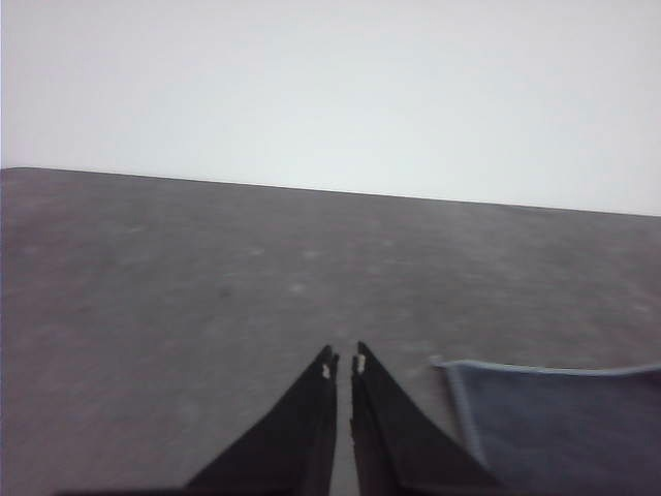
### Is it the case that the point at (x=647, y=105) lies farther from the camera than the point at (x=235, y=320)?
yes

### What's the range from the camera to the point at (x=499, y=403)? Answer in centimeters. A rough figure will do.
42 cm

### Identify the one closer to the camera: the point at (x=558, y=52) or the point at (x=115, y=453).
the point at (x=115, y=453)

